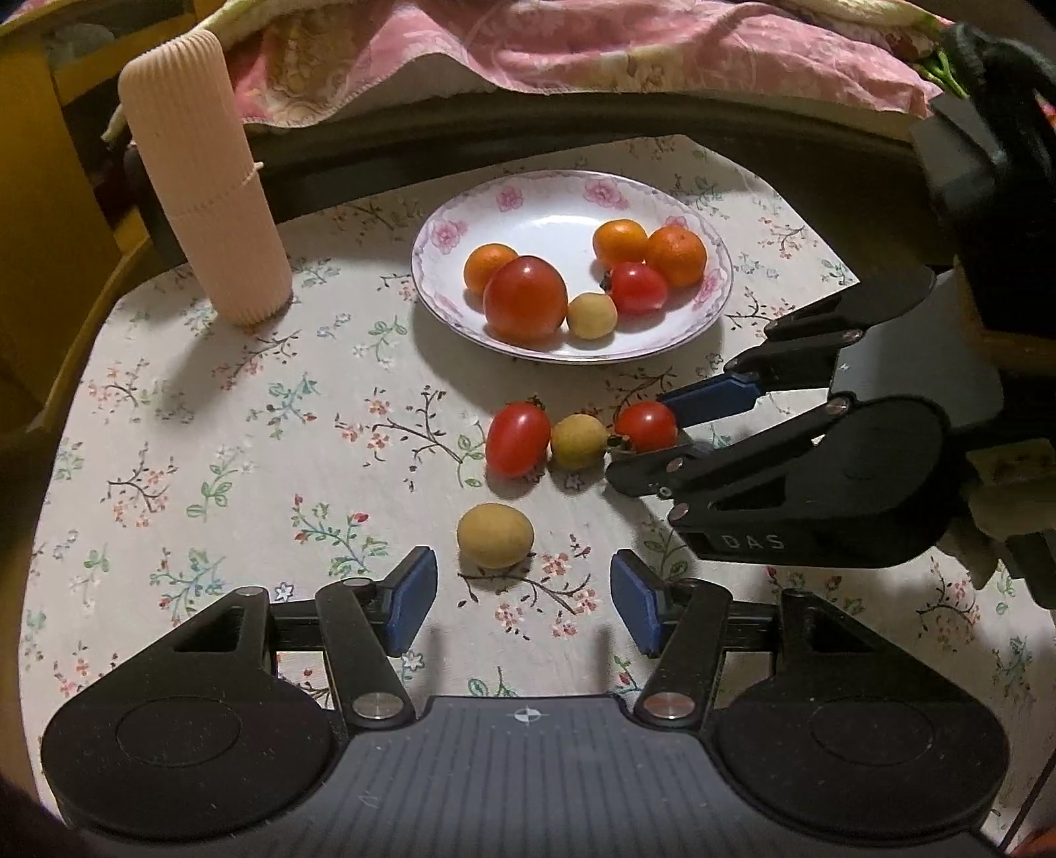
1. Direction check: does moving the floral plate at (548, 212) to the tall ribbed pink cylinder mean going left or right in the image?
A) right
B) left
B) left
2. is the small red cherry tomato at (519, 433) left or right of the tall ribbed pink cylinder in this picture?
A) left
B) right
B) right
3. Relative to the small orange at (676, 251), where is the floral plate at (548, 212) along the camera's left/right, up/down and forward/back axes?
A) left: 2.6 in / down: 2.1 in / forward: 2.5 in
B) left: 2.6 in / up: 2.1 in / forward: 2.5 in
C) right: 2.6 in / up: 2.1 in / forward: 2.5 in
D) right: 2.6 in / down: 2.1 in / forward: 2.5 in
B) left: 2.6 in / up: 2.1 in / forward: 2.5 in
